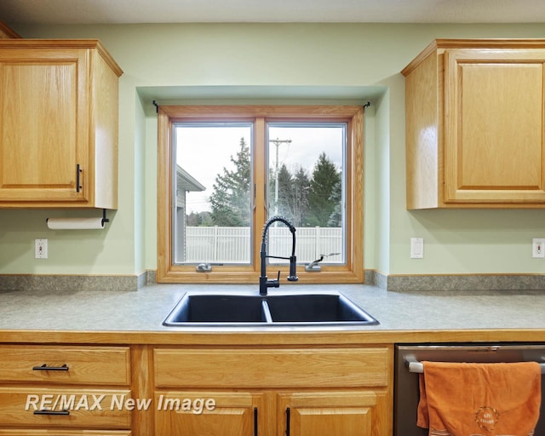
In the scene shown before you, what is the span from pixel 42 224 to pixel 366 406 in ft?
6.32

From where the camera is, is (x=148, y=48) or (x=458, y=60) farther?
(x=148, y=48)

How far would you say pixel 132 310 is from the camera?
150cm

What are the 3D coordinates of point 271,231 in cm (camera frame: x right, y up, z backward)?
(-1, -9, -216)

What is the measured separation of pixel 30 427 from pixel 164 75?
1.76 m

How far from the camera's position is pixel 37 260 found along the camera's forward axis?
191cm

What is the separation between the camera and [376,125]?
2.06 meters

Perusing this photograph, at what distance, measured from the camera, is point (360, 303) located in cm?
163

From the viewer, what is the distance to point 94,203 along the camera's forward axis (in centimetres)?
161

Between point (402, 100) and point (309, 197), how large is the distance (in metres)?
0.78

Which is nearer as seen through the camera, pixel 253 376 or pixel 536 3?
pixel 253 376

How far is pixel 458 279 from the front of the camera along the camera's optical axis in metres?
1.91

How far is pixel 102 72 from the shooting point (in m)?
1.67

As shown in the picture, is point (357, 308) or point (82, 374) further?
point (357, 308)

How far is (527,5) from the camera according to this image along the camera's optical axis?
69.7 inches

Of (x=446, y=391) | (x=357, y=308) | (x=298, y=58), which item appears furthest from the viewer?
(x=298, y=58)

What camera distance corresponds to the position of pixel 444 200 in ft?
5.24

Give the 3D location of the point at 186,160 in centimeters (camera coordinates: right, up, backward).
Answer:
(-56, 37, -216)

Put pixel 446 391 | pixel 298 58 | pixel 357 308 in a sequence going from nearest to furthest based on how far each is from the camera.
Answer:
pixel 446 391
pixel 357 308
pixel 298 58

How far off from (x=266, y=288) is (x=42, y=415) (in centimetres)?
108

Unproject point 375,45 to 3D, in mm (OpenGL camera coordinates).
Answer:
(591, 993, -1908)

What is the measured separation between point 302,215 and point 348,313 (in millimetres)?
739

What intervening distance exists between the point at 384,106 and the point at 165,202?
1441mm
